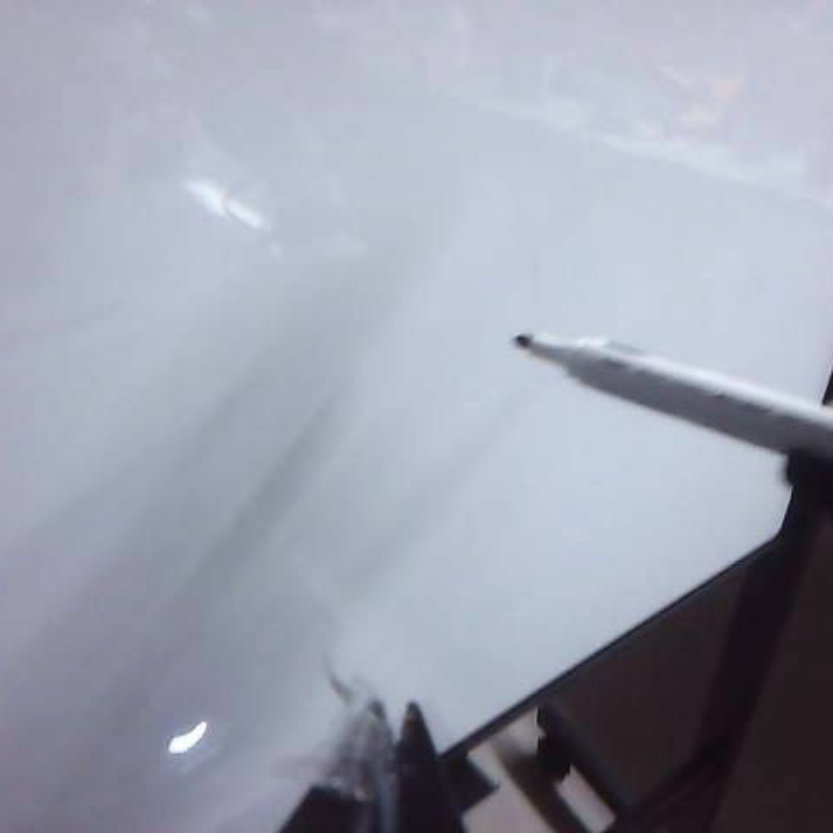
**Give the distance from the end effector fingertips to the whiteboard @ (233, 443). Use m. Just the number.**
0.209

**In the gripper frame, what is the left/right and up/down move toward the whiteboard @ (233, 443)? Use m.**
left 0.077; down 0.068

